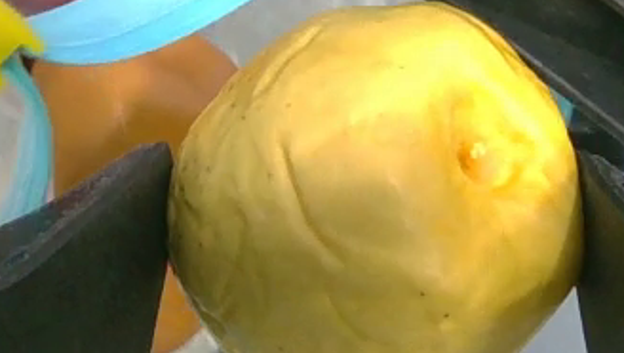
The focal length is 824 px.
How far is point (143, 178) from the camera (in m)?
0.127
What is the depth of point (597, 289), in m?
0.126
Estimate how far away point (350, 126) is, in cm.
11.8
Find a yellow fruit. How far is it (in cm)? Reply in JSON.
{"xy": [377, 210], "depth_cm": 11.5}
